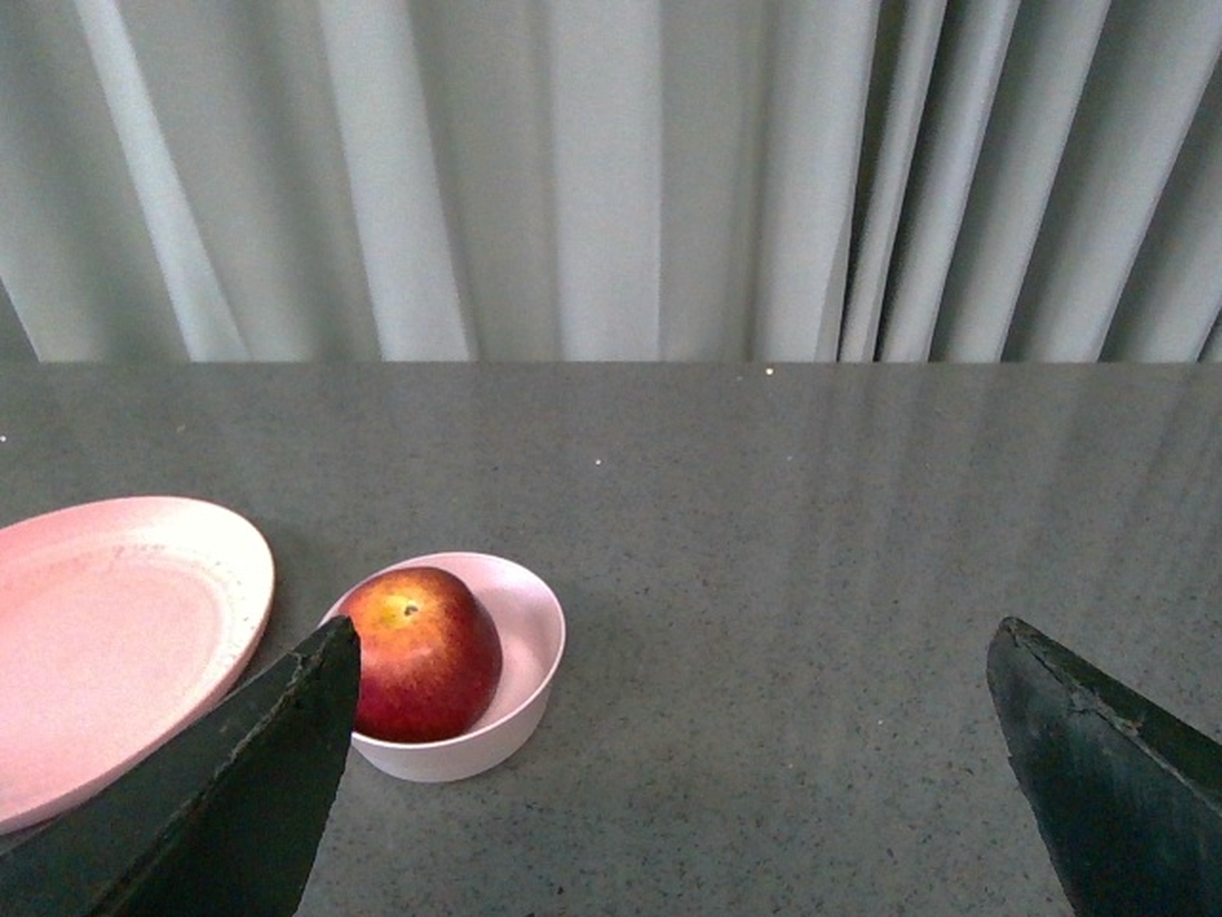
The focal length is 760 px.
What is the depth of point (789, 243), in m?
0.65
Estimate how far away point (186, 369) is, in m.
0.69
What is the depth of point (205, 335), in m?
0.70
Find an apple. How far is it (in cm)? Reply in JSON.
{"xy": [430, 640], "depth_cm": 33.2}
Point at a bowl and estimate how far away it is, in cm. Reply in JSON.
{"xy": [524, 610], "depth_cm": 40.3}
